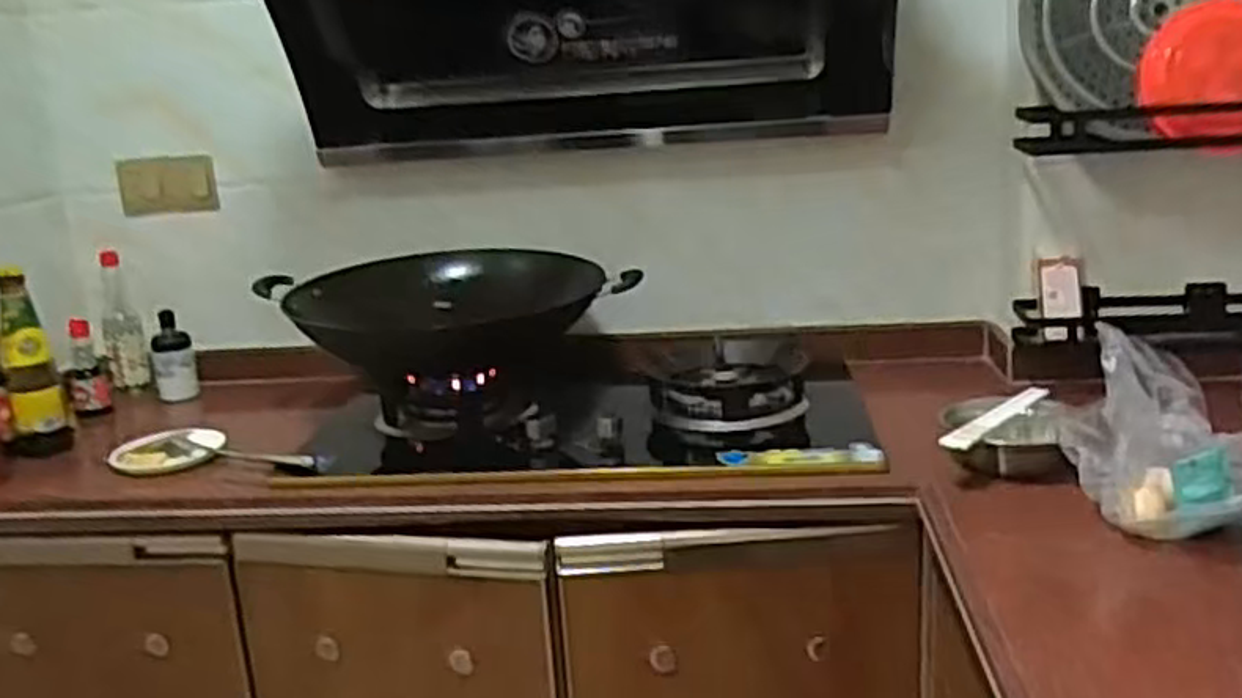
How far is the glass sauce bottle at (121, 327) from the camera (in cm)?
172.4
